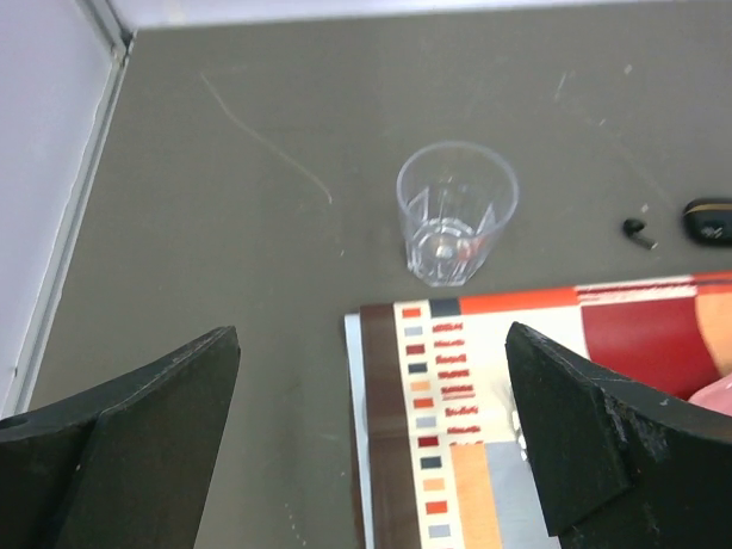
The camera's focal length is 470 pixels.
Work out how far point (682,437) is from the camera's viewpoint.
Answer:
About 6.7 centimeters.
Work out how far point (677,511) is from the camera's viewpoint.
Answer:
About 6.4 centimeters.
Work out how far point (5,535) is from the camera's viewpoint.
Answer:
About 6.1 centimeters.
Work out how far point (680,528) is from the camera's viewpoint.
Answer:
About 6.5 centimeters.
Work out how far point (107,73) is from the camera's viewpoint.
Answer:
About 56.3 centimeters.
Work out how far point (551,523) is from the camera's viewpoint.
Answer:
About 11.2 centimeters.
